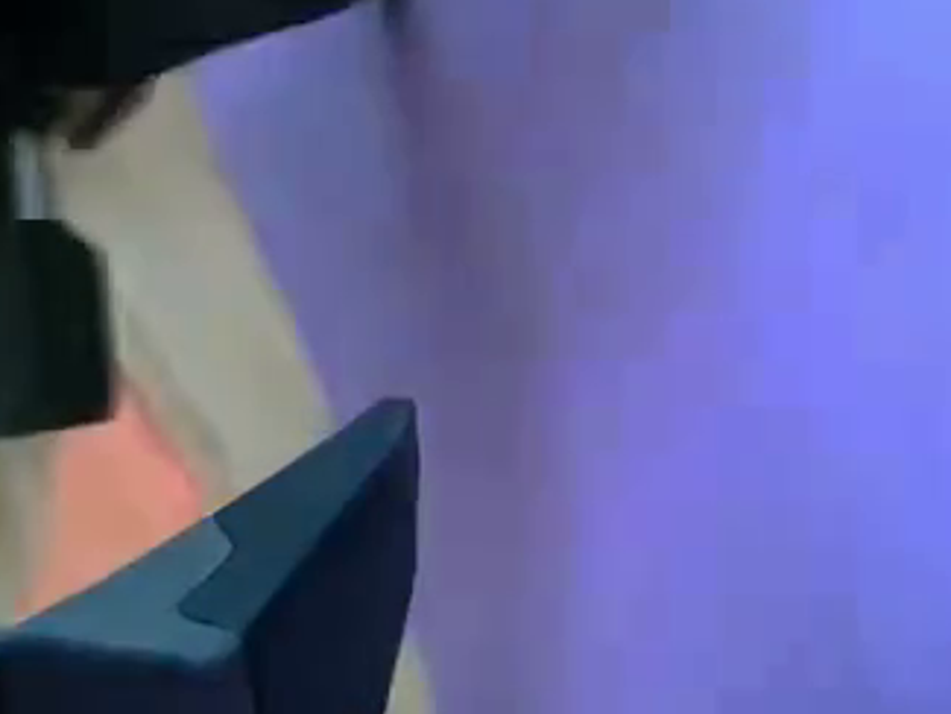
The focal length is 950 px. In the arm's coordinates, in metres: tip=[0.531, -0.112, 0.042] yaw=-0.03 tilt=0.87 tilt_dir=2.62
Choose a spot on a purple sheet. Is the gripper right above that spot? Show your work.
Purple sheet: at (864, 191)
Going straight down, the gripper lands at: (824, 409)
Error right in the picture ≈ 0.006 m
Error up in the picture ≈ 0.031 m
Picture right, in the arm's axes = (cos(yaw), sin(yaw)) = (cos(-0.03), sin(-0.03)) = (1.000, -0.030)
Picture up, in the arm's axes = (-sin(yaw), cos(yaw)) = (0.030, 1.000)
Move = error right × picture right + error up × picture up = 0.006 × (1.000, -0.030) + 0.031 × (0.030, 1.000) = (0.007, 0.031) m
New position = tip + move = (0.531, -0.112) + (0.007, 0.031) = (0.538, -0.081) m
Distance to move = √(0.007² + 0.031²) = 0.032 m
Lined up (within 0.02 m)? 0.032 ≥ 0.02, so no
